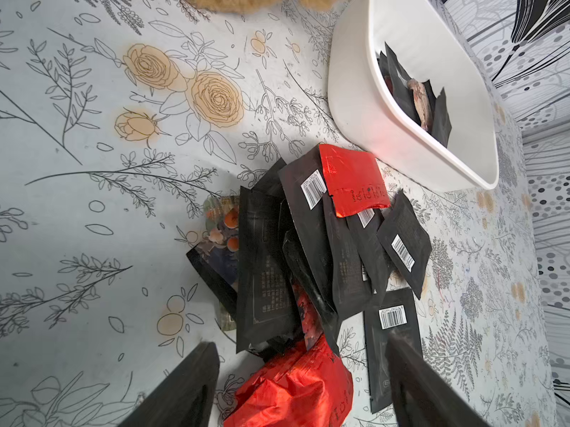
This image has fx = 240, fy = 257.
Before approaching the orange-labelled sachet near (x=223, y=222), how far must I move horizontally and vertically to be lined up (meters)? Positive means left and down.
=> 0.041, -0.024
Which way must you shift to be aligned with the flat red foil sachet near (x=352, y=180): left or right?
=> right
Compute the displacement from the fingertips to the crumpled red sachet near (x=295, y=389) in the end-effector frame. (Unit: meters) Use signs: + is left and down and forward.
=> 0.001, 0.059, 0.019
Would the hand remain short of the barcode label following a 0.23 meters forward move along its axis? Reply YES or NO.
=> NO
Is the barcode label sitting left or right of the fingertips?
=> right
Distance from the jaw tips to the orange-labelled sachet near (x=223, y=222) along the approach axis (meters)?
=> 0.056
